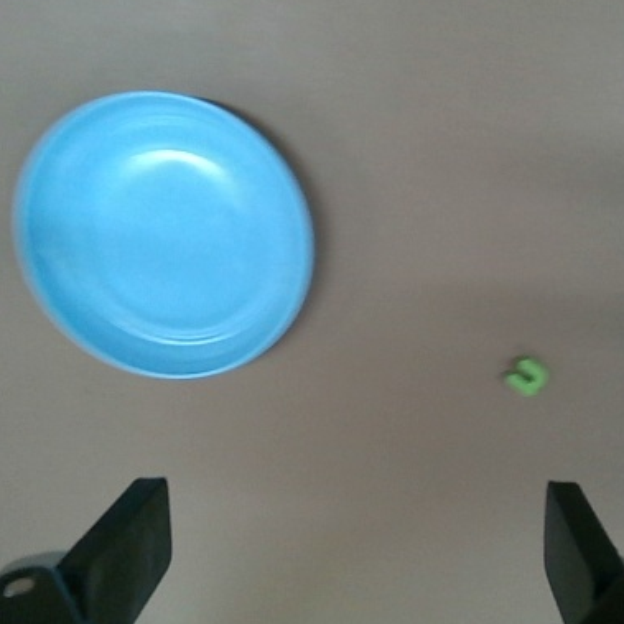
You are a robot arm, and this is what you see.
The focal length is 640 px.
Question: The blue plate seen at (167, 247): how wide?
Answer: 20.0 cm

